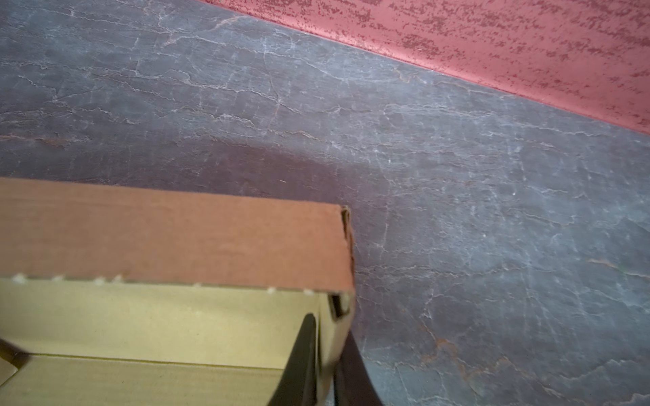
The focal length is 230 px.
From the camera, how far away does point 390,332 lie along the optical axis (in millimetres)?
179

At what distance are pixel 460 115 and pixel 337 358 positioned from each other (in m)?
0.297

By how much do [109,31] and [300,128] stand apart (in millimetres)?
279

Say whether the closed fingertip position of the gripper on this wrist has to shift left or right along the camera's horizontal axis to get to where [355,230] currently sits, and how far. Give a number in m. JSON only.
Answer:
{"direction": "right", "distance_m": 0.033}

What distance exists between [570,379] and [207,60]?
0.454 m

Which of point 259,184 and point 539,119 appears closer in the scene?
point 259,184

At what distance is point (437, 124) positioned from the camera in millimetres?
268

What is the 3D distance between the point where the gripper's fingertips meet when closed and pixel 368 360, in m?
0.106

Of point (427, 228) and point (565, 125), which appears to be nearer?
point (427, 228)

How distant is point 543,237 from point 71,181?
44.7 cm

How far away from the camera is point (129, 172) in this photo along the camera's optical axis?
0.215 metres

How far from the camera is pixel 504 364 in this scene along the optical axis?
6.93 inches

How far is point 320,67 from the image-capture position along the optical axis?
290 millimetres

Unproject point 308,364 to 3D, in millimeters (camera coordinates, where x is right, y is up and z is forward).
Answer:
(-4, -46, 68)

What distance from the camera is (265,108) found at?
259mm

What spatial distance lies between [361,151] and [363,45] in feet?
0.582

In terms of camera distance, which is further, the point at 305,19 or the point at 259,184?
the point at 305,19

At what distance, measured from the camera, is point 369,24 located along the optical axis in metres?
0.308

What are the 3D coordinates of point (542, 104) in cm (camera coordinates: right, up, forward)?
(28.6, 11.2, 29.4)

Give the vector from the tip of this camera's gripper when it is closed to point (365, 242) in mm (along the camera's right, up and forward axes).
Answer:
(41, 12, 112)

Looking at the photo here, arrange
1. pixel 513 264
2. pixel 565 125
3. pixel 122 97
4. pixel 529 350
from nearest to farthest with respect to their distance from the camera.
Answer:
1. pixel 529 350
2. pixel 513 264
3. pixel 122 97
4. pixel 565 125

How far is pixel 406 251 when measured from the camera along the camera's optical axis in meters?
0.205

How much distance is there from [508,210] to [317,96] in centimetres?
23.3

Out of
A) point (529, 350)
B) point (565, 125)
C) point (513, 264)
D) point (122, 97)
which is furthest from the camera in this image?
point (565, 125)

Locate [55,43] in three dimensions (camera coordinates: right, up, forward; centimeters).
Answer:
(-32.1, 17.4, 27.4)

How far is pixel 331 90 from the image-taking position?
0.277 meters

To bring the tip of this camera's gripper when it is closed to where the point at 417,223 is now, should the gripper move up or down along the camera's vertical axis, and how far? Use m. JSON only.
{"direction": "up", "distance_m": 0.027}
